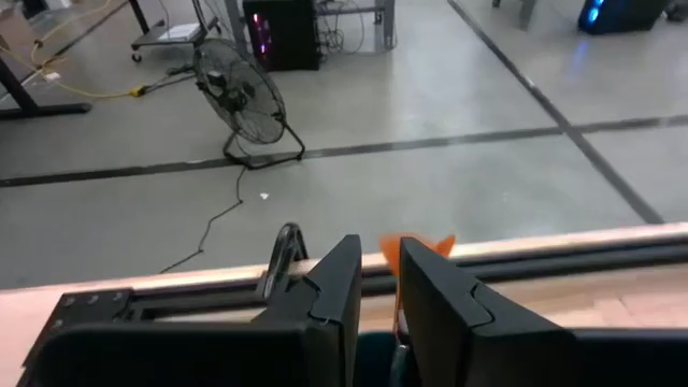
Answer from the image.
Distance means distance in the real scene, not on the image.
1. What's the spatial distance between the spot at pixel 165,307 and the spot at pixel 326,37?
280.5 centimetres.
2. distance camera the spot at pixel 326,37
274.9 centimetres.
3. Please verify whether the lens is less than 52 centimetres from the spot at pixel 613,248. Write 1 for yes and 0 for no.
1
